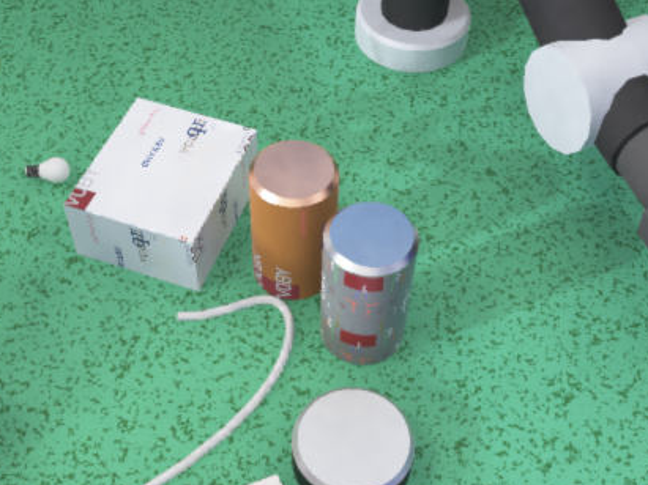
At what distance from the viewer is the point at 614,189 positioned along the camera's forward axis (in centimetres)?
85.3

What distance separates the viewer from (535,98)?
0.771 meters

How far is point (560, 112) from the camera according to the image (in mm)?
745

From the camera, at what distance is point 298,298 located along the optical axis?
2.503ft

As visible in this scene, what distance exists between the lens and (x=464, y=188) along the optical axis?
0.850 metres

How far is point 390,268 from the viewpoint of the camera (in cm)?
64.1

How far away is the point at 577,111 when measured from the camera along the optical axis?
0.722m

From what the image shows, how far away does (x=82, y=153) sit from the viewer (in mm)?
865

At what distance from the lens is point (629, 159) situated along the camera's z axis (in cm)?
69.8

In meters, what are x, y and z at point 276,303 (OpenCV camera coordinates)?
(-0.038, 0.048, 0.760)
